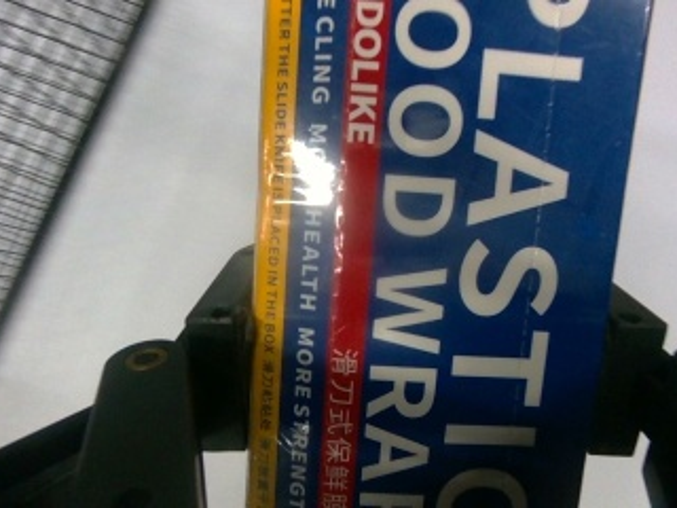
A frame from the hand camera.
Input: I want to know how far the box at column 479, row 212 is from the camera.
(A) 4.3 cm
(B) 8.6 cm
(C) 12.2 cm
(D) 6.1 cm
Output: D
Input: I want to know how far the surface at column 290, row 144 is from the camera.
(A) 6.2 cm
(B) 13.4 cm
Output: A
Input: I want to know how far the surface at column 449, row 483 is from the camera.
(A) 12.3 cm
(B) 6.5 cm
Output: B
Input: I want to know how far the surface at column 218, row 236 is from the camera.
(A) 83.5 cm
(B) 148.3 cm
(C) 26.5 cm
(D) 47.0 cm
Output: C
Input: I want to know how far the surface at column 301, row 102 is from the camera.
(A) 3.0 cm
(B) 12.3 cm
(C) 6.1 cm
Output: C
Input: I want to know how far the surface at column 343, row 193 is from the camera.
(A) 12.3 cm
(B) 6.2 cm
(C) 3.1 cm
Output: B
